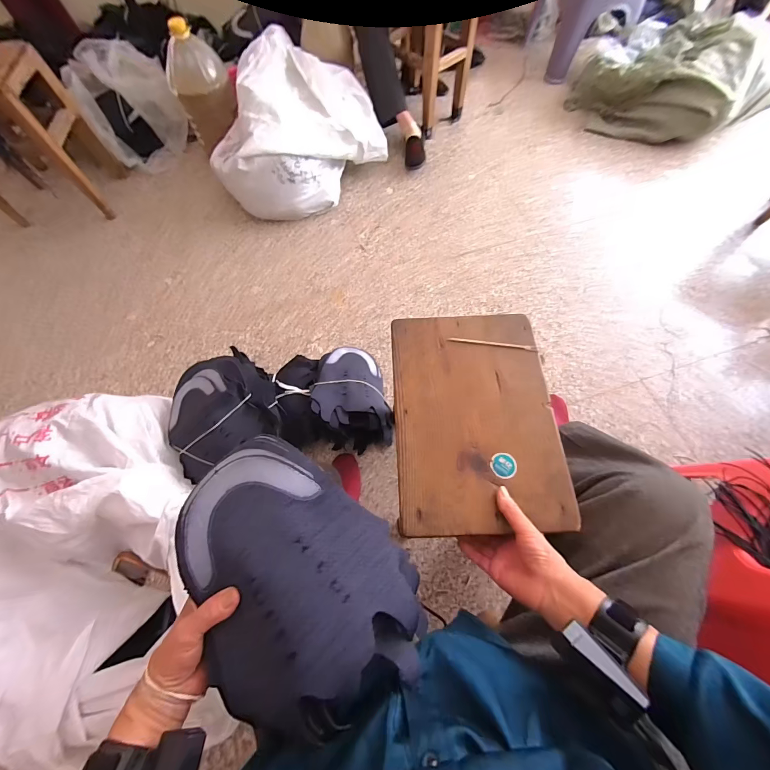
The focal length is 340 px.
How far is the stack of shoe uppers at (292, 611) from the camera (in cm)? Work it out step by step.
Opposite edges: (209, 471), (367, 701)
Actual size ≈ 28.6 cm
Size in pixels = √((367 − 209)² + (701 − 471)²) = 279 px
Distance from the camera = focal length × actual size ÷ size in pixels = 340 × 28.6 ÷ 279 = 34.9 cm
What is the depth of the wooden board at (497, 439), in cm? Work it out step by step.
Opposite edges: (487, 314), (487, 534)
Actual size ≈ 32.1 cm
Size in pixels = 534 − 314 = 220 px
Distance from the camera = focal length × actual size ÷ size in pixels = 340 × 32.1 ÷ 220 = 49.6 cm
